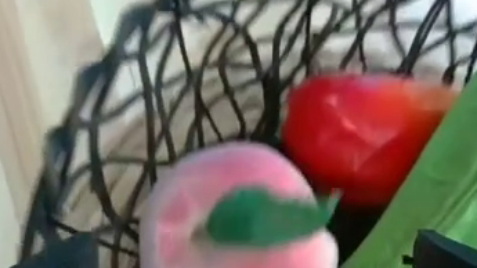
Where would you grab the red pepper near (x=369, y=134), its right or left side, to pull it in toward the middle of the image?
left
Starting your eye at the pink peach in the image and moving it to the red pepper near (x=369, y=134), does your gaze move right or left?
right
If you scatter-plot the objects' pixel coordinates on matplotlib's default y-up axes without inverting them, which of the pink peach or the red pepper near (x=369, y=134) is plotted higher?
the pink peach
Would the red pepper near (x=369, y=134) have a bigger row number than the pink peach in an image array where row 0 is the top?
no
